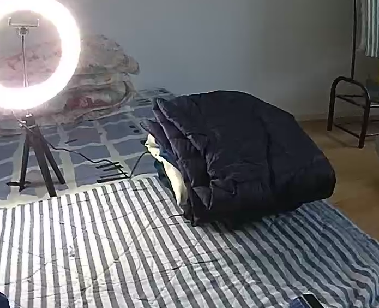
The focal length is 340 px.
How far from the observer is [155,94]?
67.47 inches

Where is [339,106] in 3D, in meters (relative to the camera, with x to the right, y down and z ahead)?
(1.130, -0.382, 2.333)

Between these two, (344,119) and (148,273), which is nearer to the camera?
(148,273)

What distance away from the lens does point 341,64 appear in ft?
7.489

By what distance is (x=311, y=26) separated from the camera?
2.080 metres

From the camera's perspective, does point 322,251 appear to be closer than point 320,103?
Yes

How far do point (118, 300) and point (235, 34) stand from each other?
5.877ft

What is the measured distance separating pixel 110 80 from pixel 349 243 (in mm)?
1040

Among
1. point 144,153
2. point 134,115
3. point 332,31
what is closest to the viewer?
point 144,153

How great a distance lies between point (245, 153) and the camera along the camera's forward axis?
0.652 m

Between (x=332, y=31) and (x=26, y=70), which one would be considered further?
(x=332, y=31)

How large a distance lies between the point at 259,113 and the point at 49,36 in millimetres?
504

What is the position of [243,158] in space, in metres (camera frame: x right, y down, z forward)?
(0.104, 0.006, 0.642)

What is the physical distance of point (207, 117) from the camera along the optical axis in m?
0.737

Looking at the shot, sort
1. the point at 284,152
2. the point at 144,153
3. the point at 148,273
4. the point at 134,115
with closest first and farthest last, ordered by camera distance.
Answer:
1. the point at 148,273
2. the point at 284,152
3. the point at 144,153
4. the point at 134,115

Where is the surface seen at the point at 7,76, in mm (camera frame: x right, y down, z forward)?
(-387, -182, 643)

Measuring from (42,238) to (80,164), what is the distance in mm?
380

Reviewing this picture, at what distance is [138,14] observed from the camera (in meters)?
1.680

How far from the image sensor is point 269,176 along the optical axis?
609 millimetres

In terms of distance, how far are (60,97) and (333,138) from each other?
1.696m

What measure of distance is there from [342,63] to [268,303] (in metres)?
2.303

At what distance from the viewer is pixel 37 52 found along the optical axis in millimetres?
673

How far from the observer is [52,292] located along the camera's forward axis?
448mm
